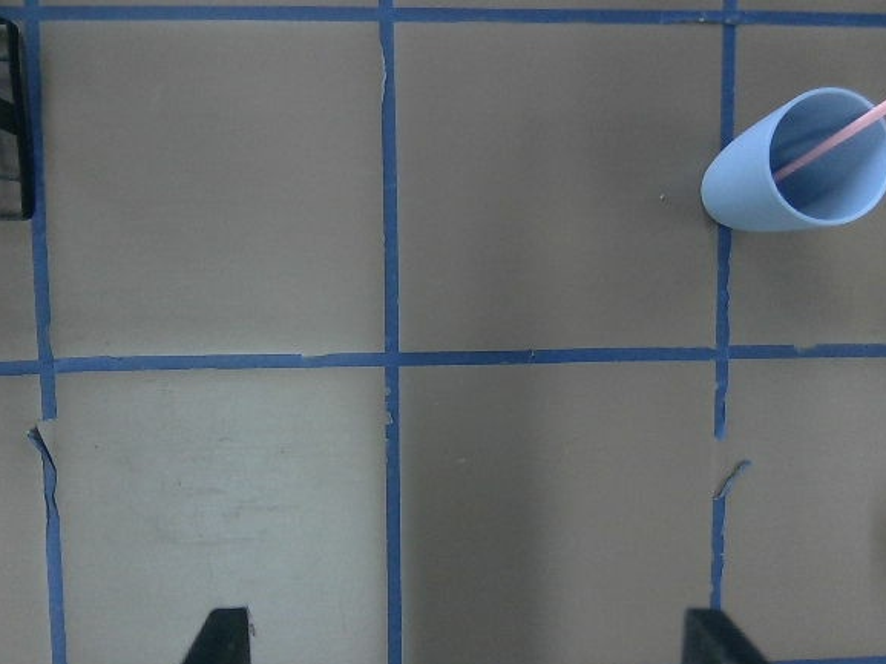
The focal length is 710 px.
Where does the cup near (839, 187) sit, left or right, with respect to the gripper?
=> I'm going with right.
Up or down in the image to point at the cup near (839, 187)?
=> Should be up.
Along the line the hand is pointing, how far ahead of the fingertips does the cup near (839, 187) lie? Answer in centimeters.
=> That'd be 30 cm.
